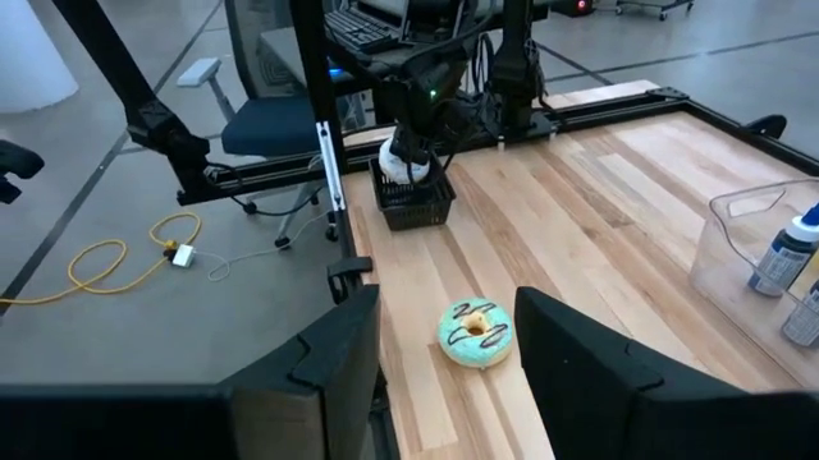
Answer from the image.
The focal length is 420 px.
measured fingertip distance to the donut near 476,332: 371 millimetres.
